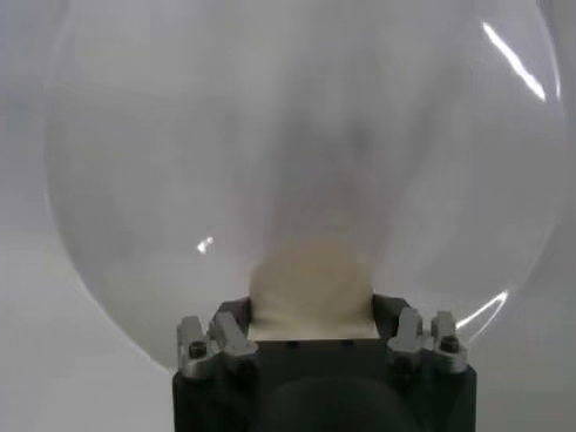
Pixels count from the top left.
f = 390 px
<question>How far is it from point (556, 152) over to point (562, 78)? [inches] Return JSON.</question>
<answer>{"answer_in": 2.3}</answer>
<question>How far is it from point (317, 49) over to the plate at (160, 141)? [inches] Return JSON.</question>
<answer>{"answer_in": 4.5}</answer>
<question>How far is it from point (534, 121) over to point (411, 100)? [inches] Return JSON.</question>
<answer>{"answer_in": 3.1}</answer>
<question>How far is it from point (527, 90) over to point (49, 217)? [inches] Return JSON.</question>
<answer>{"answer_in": 12.4}</answer>
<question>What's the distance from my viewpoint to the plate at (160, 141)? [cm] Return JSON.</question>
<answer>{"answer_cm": 24.8}</answer>
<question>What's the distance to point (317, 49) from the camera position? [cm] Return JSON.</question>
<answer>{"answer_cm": 24.6}</answer>
